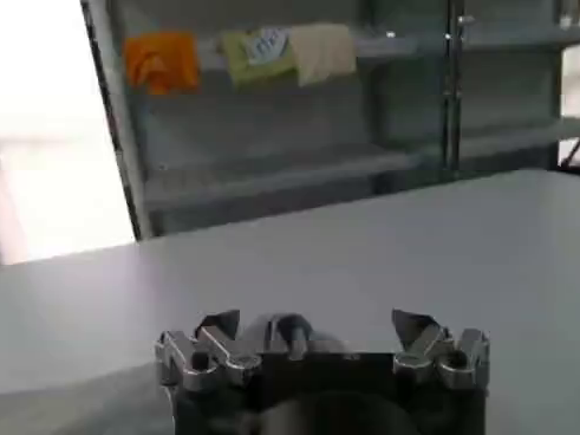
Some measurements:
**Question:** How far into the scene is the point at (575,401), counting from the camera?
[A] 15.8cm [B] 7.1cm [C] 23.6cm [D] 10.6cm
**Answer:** [C] 23.6cm

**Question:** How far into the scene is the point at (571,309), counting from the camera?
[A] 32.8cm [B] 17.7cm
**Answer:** [A] 32.8cm

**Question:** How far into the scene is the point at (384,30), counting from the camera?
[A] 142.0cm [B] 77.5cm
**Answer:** [A] 142.0cm

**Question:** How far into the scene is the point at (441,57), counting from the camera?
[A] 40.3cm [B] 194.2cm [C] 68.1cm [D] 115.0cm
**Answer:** [D] 115.0cm

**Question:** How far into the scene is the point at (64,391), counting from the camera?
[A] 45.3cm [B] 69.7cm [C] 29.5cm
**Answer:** [C] 29.5cm

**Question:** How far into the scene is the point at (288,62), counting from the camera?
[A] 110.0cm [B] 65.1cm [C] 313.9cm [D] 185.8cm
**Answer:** [A] 110.0cm

